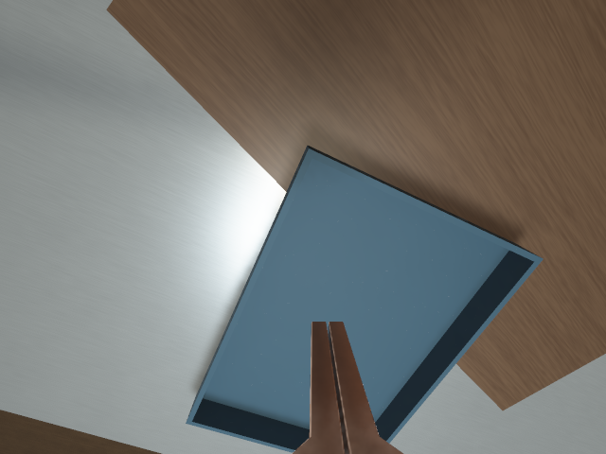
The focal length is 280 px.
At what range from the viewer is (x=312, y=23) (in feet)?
0.53

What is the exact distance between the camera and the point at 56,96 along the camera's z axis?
17.2 cm

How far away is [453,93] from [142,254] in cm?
23.9

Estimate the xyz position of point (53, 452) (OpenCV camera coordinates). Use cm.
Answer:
(-139.5, 126.3, 157.9)

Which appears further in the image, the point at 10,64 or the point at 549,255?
the point at 549,255

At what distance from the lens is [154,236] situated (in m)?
0.21

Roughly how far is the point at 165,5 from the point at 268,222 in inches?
5.46

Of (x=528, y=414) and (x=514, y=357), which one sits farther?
(x=528, y=414)

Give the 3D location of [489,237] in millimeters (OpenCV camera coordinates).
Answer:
(120, 7, 182)

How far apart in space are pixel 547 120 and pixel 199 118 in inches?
8.77

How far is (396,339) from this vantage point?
0.24 meters

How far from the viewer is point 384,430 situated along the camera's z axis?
0.26 metres

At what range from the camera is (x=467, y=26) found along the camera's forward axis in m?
0.16

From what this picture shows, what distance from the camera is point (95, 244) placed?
207 mm

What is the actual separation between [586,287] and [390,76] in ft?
0.76

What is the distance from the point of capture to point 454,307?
22.8 centimetres

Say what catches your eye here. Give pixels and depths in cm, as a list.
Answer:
- tray [362, 280]: 21.7 cm

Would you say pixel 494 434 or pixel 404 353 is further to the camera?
pixel 494 434
